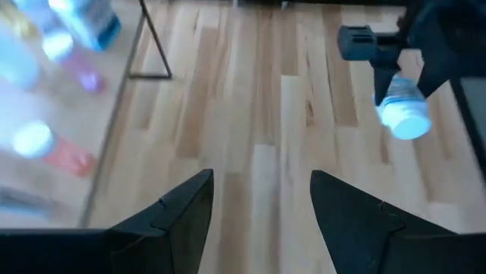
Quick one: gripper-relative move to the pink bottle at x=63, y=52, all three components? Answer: left by 174 mm, up by 53 mm and forward by 135 mm
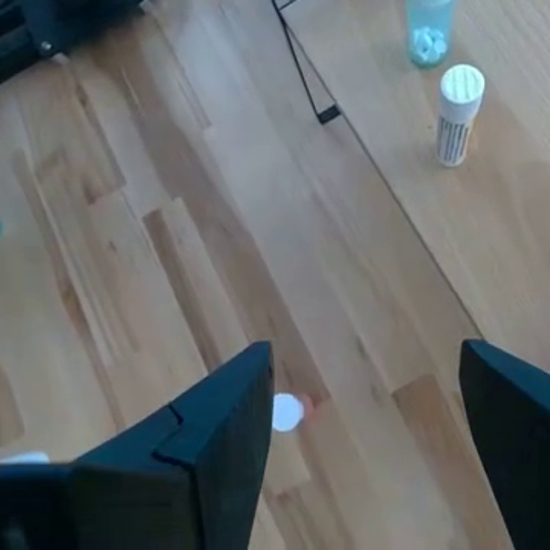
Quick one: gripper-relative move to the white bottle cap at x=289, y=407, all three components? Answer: left by 38 mm, down by 157 mm and forward by 205 mm
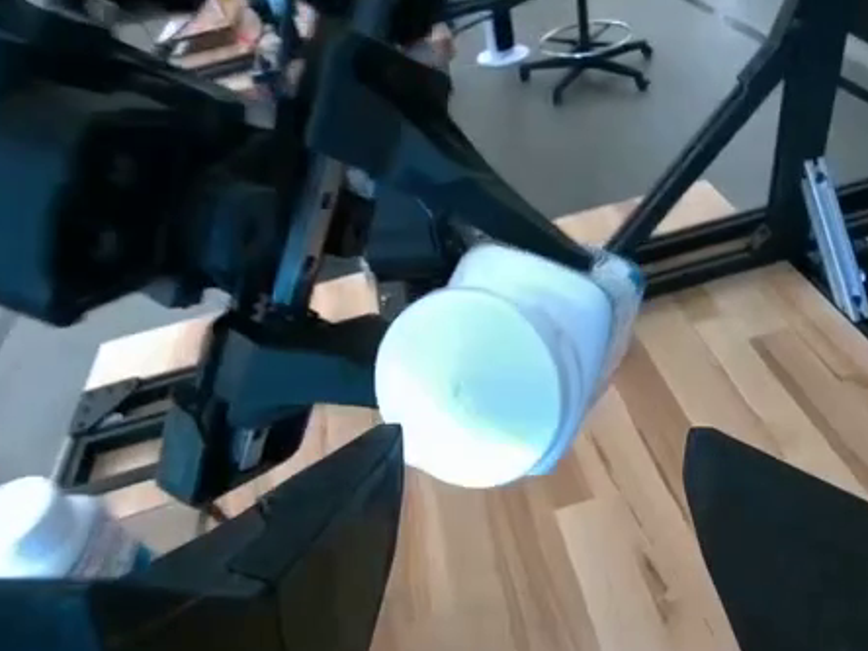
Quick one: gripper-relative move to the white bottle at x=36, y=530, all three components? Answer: left by 208 mm, down by 110 mm and forward by 128 mm
